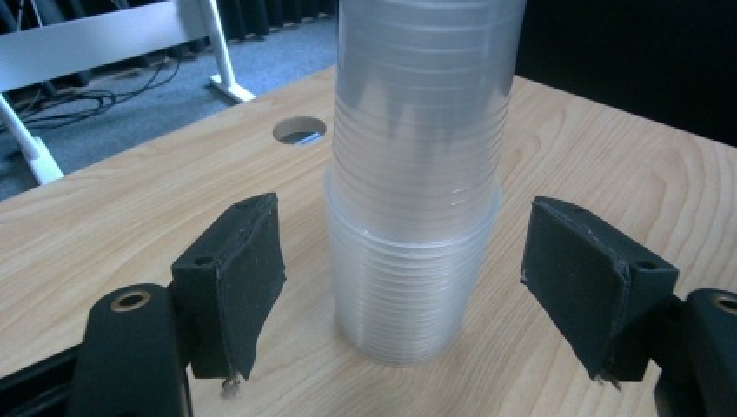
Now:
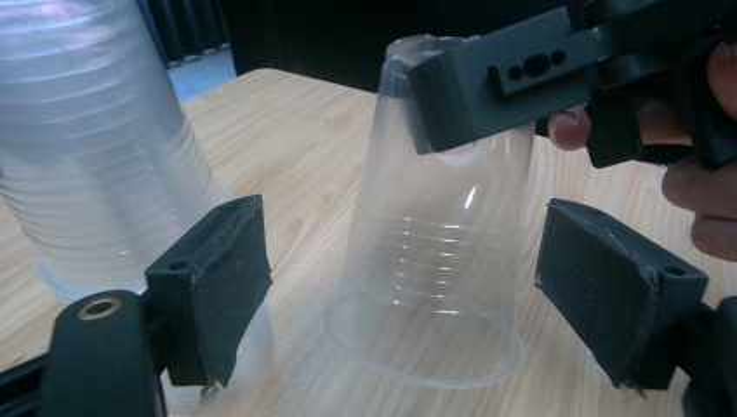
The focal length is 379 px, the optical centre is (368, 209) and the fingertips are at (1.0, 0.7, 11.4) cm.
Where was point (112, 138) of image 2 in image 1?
[453, 98]
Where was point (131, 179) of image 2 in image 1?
[443, 143]
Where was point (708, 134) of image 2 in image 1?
out of view
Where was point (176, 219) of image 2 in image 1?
[463, 191]
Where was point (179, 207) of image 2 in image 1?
[470, 182]
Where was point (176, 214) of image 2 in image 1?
[465, 187]
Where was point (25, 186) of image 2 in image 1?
[361, 118]
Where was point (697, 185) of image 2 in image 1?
out of view
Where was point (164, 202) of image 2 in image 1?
[457, 171]
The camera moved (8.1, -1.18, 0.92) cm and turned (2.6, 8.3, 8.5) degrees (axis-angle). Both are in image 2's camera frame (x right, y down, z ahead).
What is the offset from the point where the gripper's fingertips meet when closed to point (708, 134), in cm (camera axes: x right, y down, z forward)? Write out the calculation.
Match in image 1: out of view, so can't triangulate
Depth ≈ 10.0 cm
Right of the camera = (x - centre x) × depth / focal length = (708 - 368) × 10.0 / 379 = 9.0 cm
Down from the camera = (y - centre y) × depth / focal length = (134 - 209) × 10.0 / 379 = -2.0 cm
From the fingertips = (right, down, depth) - fingertips = (9.0, -2.0, 10.0) - (1.0, 0.7, 11.4) = (8.0, -2.7, -1.4) cm
Is that point where the fingertips would close? no
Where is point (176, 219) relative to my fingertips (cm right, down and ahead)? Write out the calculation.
Match in image 1: (463, 191)
Lens distortion: small
Without the rotation = (463, 191) rotated by (-2.6, -8.3, -8.5) degrees = (404, 199)
Parallax in x = 404 - 176 = 228 px
Pixels from centre = 404 - 368 = 36 px
Depth = (focal length × move right - pixels from centre × move ahead) / parallax = (379 × 8.1 - 36 × 0.92) / 228 = (3069.9 - 33.12) / 228 = 3036.78 / 228 = 13.3 cm
Right of the camera = (x - centre x) × depth / focal length = (176 - 368) × 13.3 / 379 = -6.7 cm
Down from the camera = (y - centre y) × depth / focal length = (219 - 209) × 13.3 / 379 = 0.4 cm
From the fingertips = (right, down, depth) - fingertips = (-6.7, 0.4, 13.3) - (1.0, 0.7, 11.4) = (-7.7, -0.3, 1.9) cm
Is that point where the fingertips would close? no
